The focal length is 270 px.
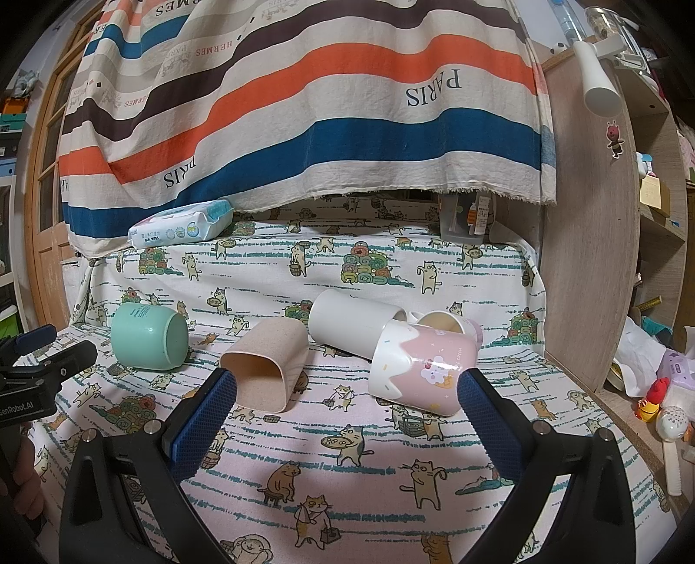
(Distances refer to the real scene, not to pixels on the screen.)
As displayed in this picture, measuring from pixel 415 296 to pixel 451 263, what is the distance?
77mm

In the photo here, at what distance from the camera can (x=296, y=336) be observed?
0.29m

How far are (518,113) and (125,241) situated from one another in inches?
30.58

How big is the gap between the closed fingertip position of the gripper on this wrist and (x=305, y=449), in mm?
124

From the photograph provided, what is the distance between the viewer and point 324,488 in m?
0.16

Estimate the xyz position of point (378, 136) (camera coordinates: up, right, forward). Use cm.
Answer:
(22.5, 4.3, 33.4)

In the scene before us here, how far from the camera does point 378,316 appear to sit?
1.052 ft

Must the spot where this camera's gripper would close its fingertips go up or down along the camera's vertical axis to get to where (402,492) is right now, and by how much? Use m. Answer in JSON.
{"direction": "down", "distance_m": 0.111}

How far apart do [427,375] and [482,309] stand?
0.818 feet

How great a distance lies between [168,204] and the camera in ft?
1.57

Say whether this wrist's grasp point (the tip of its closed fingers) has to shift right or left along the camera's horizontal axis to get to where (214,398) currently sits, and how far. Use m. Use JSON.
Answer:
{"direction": "left", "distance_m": 0.051}

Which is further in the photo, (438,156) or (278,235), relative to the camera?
(278,235)

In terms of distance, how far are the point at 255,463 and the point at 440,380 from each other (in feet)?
0.56

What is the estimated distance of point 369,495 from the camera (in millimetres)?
152

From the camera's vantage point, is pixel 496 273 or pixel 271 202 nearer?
pixel 496 273

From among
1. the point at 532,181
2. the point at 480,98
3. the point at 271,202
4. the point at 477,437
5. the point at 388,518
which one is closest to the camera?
the point at 388,518

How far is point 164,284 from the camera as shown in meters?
0.41

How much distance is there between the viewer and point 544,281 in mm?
362

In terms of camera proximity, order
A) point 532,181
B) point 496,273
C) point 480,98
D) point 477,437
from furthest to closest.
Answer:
point 496,273
point 532,181
point 480,98
point 477,437

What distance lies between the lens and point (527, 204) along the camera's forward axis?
38.9 centimetres

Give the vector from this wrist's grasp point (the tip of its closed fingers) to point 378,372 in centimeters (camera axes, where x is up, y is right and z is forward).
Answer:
(-3.5, 2.6, 10.2)

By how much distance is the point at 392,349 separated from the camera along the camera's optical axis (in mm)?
232

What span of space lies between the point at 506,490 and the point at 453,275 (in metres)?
0.32

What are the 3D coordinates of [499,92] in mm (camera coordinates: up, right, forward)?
(284, 215, 252)

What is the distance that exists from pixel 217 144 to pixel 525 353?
0.66 m

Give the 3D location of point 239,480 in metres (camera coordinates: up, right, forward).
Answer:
(-0.145, -0.084, 0.157)

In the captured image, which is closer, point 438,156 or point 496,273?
point 438,156
